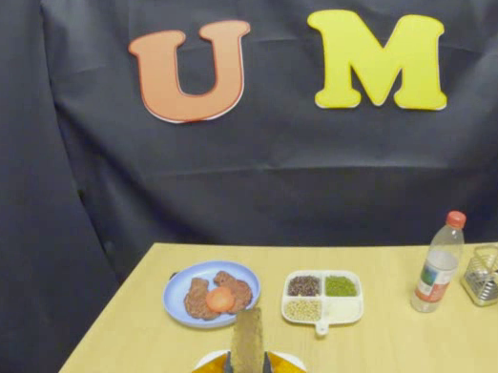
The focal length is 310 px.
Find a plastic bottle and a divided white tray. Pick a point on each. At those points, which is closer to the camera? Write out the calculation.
Plastic bottle: pixel (437, 265), depth: about 46.2 cm
Divided white tray: pixel (346, 310), depth: about 53.3 cm
Comparison: 46.2 < 53.3
Closer: plastic bottle
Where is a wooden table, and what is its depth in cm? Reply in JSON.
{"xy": [405, 347], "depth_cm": 44.2}
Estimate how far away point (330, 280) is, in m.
0.616
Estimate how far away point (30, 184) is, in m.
0.633
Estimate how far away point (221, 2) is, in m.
0.594
